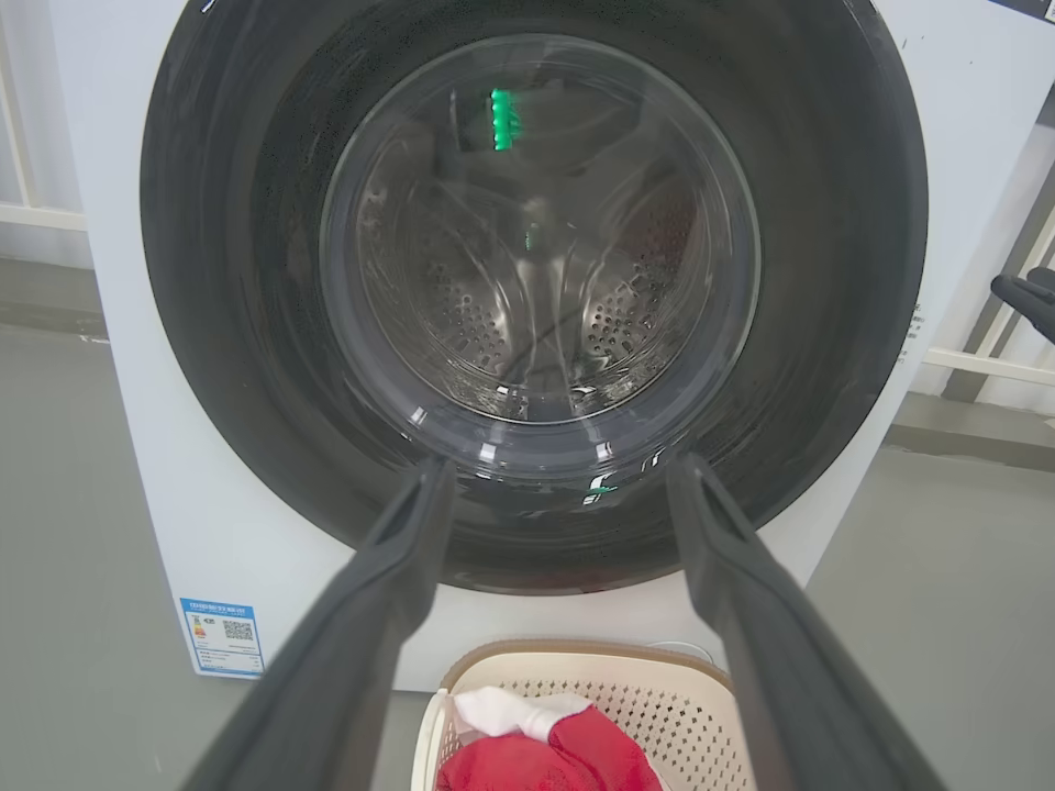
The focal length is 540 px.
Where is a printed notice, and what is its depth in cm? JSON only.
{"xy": [220, 622], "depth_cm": 49.3}
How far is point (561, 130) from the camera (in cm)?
34.4
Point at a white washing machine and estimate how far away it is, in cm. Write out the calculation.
Location: (546, 240)
Edge pixels: (112, 344), (925, 344)
Size in pixels = 925 - 112 = 813 px
Physical size: about 58.4 cm
Distance from the camera = focal length * physical size / size in pixels = 540 * 58.4 / 813 = 38.8 cm
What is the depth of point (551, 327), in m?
0.424
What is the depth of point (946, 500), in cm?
111.8
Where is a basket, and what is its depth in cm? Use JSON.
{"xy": [654, 688], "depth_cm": 51.0}
